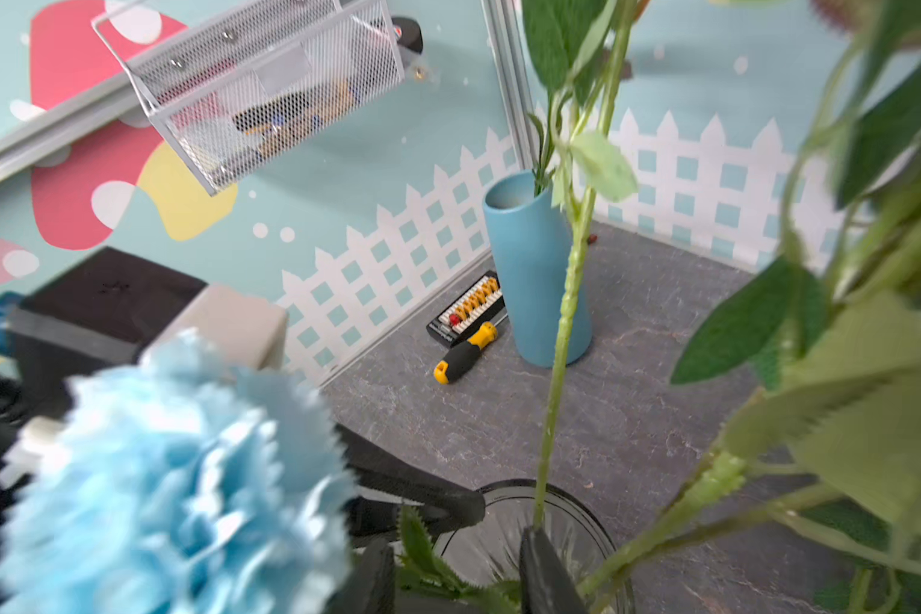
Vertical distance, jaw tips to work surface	31.8 cm
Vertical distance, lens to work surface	41.6 cm
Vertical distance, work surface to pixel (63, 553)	37.8 cm
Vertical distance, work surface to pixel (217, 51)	40.1 cm
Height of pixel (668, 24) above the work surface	24.6 cm
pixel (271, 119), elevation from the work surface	34.0 cm
